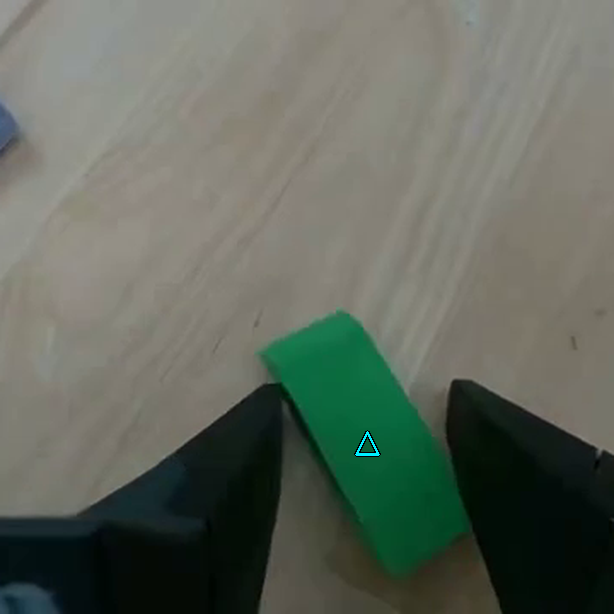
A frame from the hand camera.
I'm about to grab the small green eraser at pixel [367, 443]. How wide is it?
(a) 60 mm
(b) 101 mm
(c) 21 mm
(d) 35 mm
(c) 21 mm
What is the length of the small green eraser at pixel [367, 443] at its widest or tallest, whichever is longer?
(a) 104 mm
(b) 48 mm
(b) 48 mm
